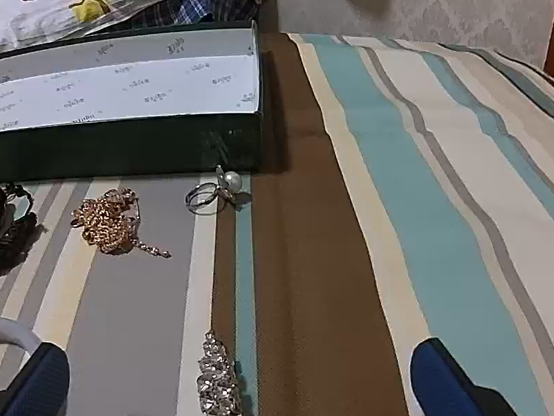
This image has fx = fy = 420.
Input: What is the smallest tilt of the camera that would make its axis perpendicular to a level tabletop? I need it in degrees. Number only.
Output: 51
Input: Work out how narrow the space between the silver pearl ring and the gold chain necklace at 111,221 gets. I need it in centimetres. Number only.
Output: 2.4
